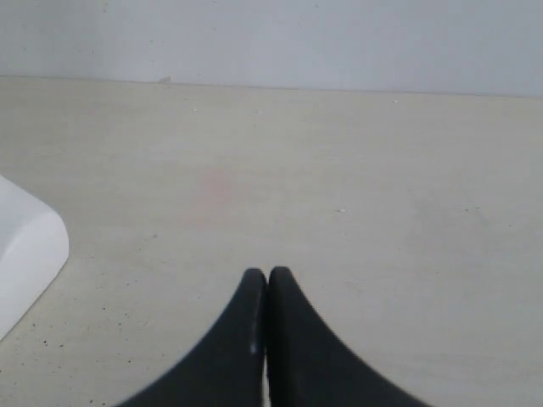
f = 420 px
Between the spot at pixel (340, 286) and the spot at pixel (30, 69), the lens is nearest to the spot at pixel (340, 286).
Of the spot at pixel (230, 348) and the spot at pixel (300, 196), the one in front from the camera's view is the spot at pixel (230, 348).
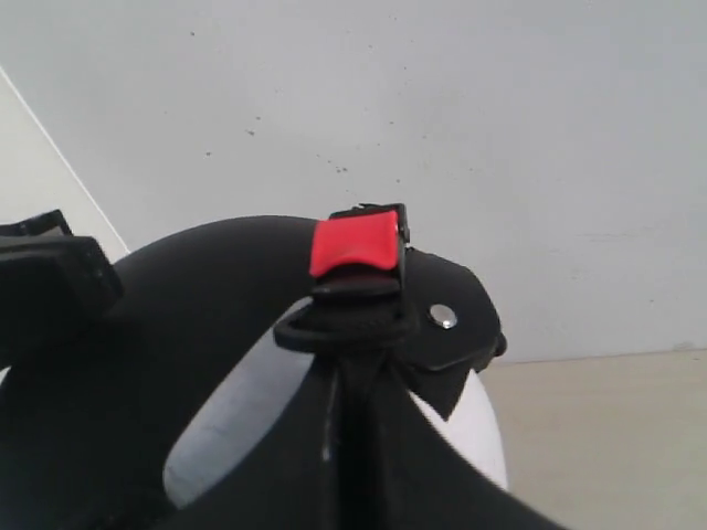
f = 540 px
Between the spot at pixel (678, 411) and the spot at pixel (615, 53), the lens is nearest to the spot at pixel (615, 53).
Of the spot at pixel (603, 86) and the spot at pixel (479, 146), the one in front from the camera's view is the spot at pixel (603, 86).
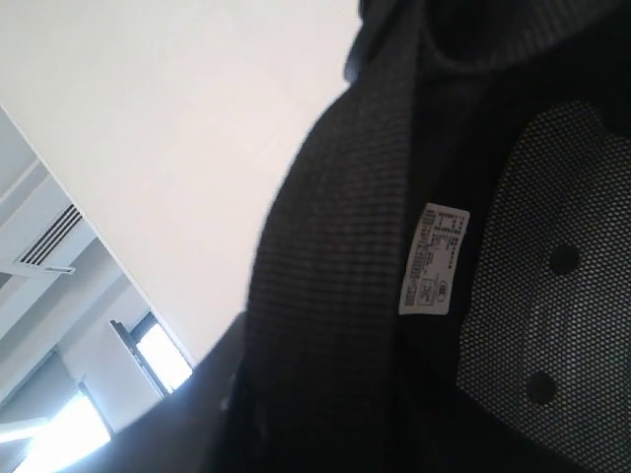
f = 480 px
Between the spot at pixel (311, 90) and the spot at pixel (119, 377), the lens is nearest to the spot at pixel (311, 90).
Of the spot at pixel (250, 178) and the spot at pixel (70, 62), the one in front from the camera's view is the spot at pixel (250, 178).
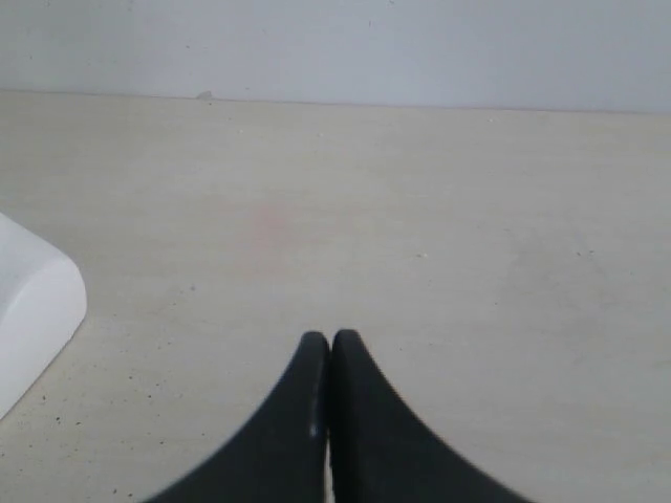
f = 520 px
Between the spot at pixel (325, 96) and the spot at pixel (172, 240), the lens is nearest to the spot at pixel (172, 240).
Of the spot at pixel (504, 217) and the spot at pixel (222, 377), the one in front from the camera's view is the spot at pixel (222, 377).
